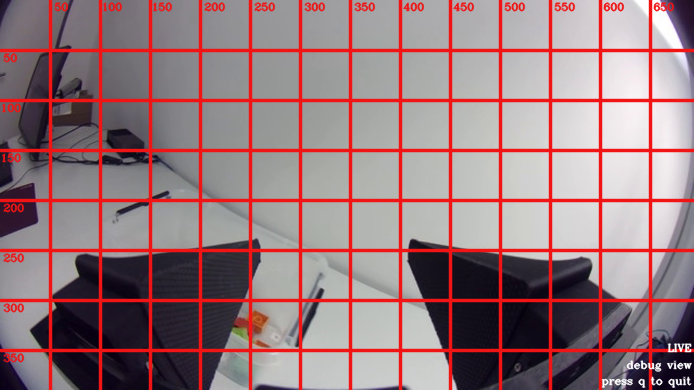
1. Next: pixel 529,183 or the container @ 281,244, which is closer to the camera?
The nearer one is the container @ 281,244.
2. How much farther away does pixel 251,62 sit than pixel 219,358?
Just about 52.4 cm.
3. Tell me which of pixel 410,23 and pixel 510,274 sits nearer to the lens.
Going with pixel 510,274.
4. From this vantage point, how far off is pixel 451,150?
Roughly 46.5 cm.
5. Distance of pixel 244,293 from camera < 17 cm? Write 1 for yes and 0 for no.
1
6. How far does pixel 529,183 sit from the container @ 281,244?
Somewhere around 50.6 cm.
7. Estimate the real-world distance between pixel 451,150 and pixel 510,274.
~47.1 cm
